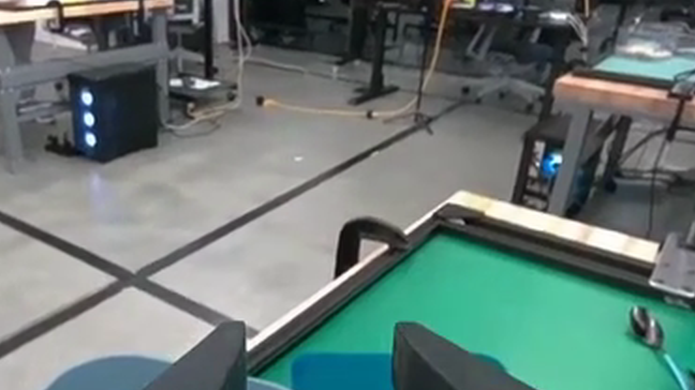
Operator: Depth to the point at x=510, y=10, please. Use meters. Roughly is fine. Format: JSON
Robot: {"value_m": 3.7}
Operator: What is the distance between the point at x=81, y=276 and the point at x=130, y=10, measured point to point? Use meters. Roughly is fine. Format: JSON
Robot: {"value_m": 1.8}
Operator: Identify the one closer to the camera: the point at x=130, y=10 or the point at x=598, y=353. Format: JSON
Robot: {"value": "point at x=598, y=353"}
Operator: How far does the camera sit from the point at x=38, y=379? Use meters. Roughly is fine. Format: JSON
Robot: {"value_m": 1.6}
